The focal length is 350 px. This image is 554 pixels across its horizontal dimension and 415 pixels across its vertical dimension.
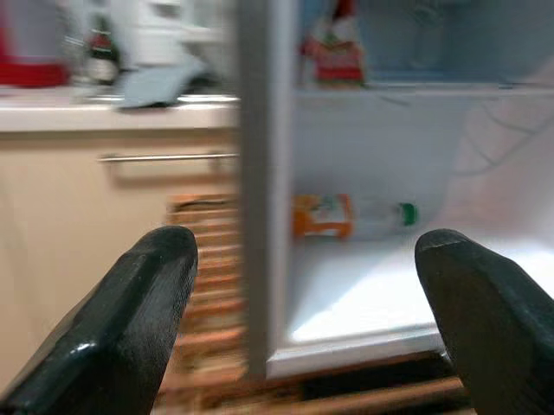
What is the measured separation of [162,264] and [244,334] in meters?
0.218

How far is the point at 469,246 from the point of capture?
83 mm

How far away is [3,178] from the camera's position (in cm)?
57.5

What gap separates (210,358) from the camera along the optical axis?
323mm

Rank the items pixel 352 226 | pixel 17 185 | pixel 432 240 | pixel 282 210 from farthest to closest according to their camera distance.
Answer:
pixel 17 185
pixel 352 226
pixel 282 210
pixel 432 240

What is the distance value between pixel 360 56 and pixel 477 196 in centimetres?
28.7

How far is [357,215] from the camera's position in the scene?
1.395 feet

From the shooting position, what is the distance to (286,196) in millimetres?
230

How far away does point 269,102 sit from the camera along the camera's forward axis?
20.1cm

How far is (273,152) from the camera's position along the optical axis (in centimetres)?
21.4

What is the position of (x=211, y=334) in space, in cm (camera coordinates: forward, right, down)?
(33.5, -6.5, 12.1)

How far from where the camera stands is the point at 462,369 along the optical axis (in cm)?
8.0

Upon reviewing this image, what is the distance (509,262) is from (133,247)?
0.274ft

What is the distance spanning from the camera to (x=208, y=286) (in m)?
0.389

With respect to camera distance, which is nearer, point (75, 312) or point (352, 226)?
point (75, 312)

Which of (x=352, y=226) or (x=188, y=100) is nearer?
(x=352, y=226)

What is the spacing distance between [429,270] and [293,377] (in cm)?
23.8

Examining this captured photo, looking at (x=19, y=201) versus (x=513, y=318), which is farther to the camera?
(x=19, y=201)

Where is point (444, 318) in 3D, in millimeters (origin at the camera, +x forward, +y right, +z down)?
(87, 41, 28)

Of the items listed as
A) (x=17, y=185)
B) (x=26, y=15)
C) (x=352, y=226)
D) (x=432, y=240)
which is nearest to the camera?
(x=432, y=240)

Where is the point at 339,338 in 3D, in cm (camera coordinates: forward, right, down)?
(30.5, 5.2, 11.4)

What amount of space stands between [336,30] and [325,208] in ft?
0.611

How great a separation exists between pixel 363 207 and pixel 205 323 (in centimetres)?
22.7
